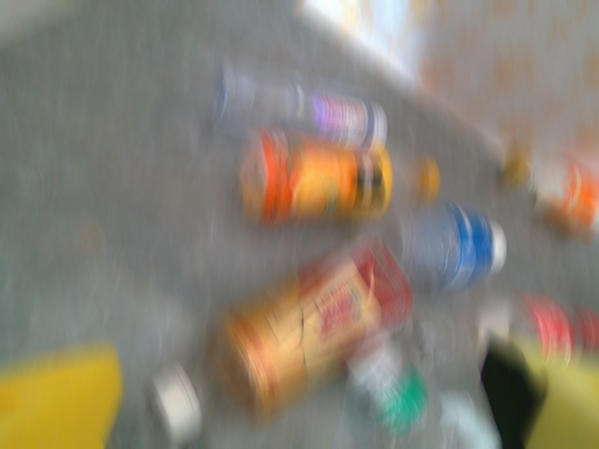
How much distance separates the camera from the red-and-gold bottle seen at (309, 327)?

About 0.226 meters.

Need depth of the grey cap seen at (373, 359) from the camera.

About 0.257 meters.

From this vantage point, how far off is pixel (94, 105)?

About 0.311 meters.

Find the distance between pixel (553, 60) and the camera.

About 0.446 meters.

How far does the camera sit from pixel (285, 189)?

About 0.284 meters.

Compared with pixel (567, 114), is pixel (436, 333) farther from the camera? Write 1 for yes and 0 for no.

0

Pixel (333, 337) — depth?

About 0.229 meters.

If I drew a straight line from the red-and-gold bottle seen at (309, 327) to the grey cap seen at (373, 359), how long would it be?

About 0.064 meters.

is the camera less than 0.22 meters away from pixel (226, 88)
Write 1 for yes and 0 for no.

0

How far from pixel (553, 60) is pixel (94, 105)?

About 0.515 meters.

